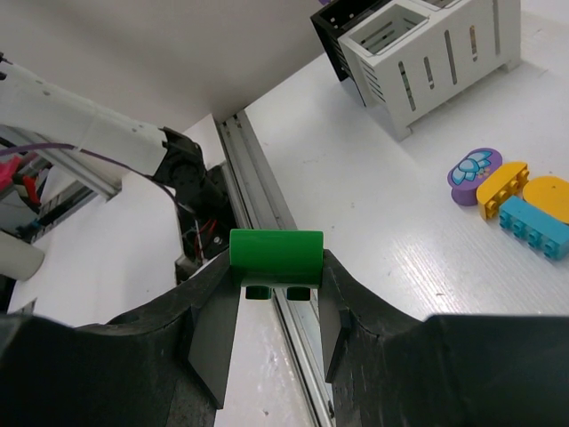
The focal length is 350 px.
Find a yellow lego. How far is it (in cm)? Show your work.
Position in the image: (508, 180)
Endpoints: (479, 208), (524, 163)
Apparent size = √((524 − 479)² + (208 − 163)²) = 64 px
True size ≈ 6.5 cm
Distance = focal length × true size ÷ apparent size = 350 × 6.5 ÷ 64 = 35.5 cm
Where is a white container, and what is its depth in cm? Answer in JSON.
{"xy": [418, 52], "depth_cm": 40.9}
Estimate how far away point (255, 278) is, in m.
0.130
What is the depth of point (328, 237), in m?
0.463
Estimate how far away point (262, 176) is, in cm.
59.9
